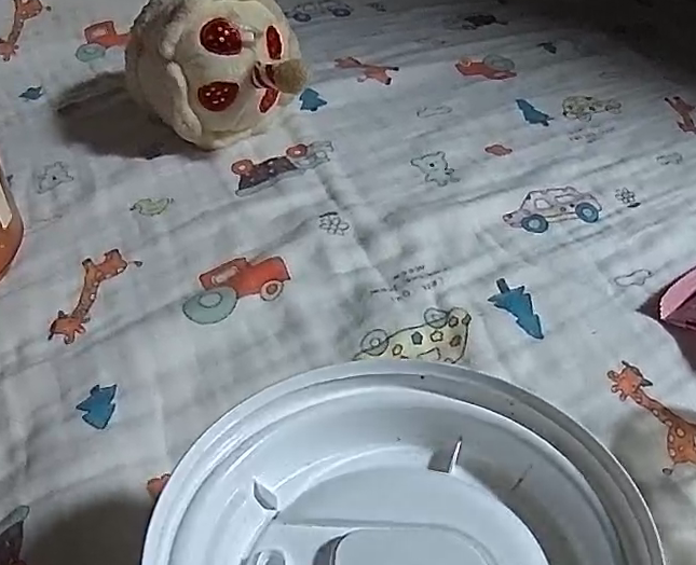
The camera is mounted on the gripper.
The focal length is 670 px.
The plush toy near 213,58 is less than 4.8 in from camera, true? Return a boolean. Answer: False
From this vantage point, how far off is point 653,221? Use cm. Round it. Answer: About 31 cm
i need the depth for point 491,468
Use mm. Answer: About 130 mm
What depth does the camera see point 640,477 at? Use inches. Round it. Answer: About 8 in
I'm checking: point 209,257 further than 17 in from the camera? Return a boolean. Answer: False
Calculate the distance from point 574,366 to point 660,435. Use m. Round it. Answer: About 0.04 m
